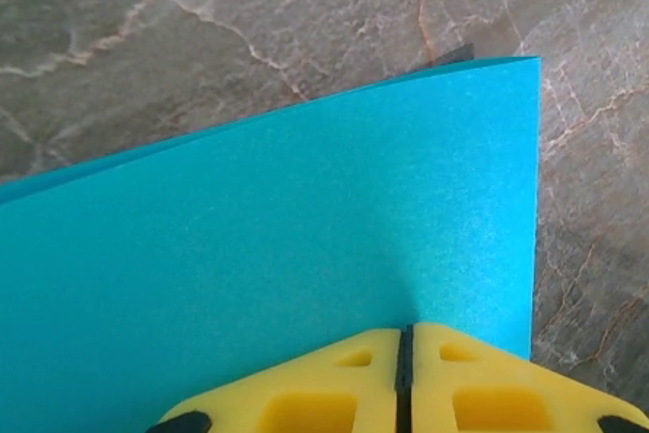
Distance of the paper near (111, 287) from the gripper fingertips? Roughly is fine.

5 cm

